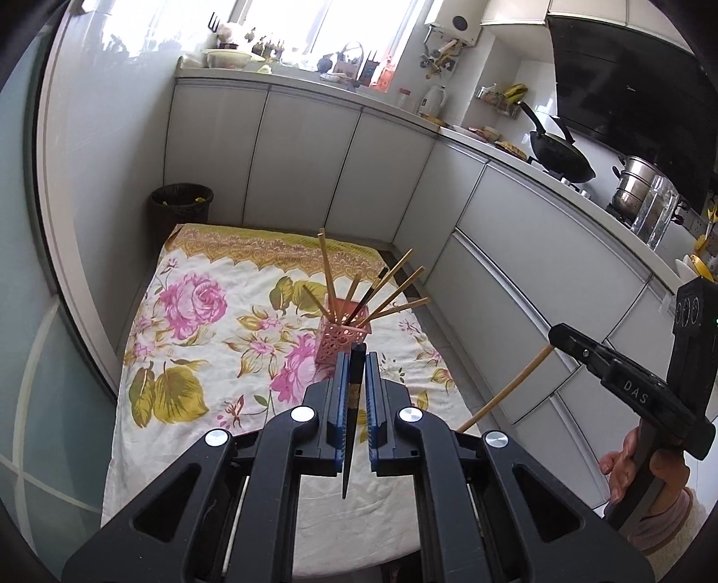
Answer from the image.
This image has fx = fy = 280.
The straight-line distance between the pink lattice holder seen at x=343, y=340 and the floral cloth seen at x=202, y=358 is 238 millimeters.
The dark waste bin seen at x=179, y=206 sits 746 millimeters from the camera.
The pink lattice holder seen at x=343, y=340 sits 446 millimeters from the camera.
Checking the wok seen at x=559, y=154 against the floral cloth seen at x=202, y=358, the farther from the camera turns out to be the wok.
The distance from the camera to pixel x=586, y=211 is 536 millimeters.
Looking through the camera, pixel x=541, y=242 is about 703 millimeters away.
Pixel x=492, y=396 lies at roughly 844 millimeters from the camera.
